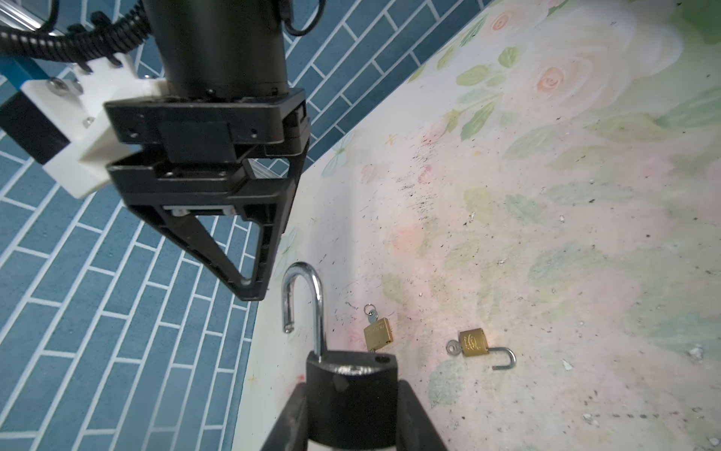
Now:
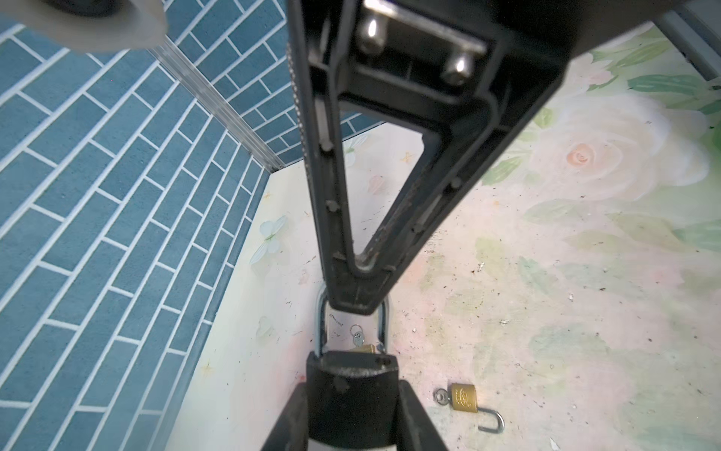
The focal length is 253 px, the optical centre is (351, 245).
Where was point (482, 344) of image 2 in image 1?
[484, 288]
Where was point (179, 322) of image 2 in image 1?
[223, 344]
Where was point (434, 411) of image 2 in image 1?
[450, 363]
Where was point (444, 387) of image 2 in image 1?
[455, 338]
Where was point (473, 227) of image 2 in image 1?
[459, 183]
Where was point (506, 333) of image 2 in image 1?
[505, 271]
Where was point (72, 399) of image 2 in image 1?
[147, 422]
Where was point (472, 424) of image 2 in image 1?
[486, 366]
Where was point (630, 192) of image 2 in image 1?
[605, 98]
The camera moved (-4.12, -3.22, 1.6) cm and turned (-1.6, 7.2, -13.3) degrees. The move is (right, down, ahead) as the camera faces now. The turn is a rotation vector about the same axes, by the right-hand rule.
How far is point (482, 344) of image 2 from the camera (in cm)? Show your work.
In image 1: (484, 288)
Lens distortion: small, but non-square pixels can throw off triangulation
Estimated depth ≈ 24.8 cm
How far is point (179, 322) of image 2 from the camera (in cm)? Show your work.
In image 1: (223, 344)
Lens distortion: small, but non-square pixels can throw off triangulation
Estimated depth ≈ 48.4 cm
